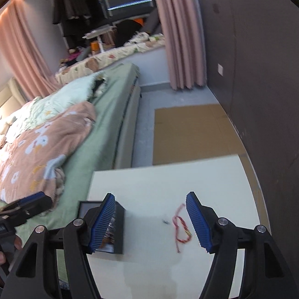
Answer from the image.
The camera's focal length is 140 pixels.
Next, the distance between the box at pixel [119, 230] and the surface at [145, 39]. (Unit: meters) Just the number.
1.840
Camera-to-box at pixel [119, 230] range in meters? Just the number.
0.268
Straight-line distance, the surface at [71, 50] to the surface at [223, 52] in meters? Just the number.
2.428
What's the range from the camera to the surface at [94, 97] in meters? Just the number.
0.838
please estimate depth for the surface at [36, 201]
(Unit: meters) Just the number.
0.121
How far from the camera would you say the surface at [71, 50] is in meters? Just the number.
1.788
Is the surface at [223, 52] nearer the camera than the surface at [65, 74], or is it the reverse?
surface at [223, 52]
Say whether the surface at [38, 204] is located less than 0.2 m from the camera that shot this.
Yes
